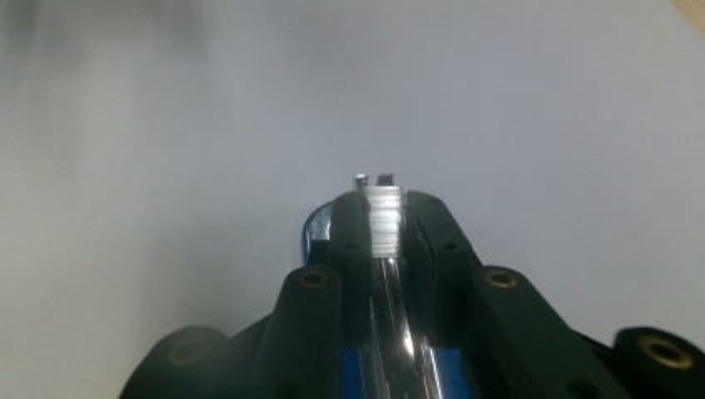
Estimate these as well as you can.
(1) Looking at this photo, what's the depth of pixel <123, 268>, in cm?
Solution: Around 15cm.
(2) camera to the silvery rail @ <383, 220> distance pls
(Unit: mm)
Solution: I'd say 98mm.
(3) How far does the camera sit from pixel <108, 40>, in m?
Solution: Maybe 0.22m.
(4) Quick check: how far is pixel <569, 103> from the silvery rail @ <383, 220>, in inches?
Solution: 6in
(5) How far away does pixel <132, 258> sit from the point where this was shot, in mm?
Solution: It's about 154mm away.
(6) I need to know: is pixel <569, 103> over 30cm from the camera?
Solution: Nope
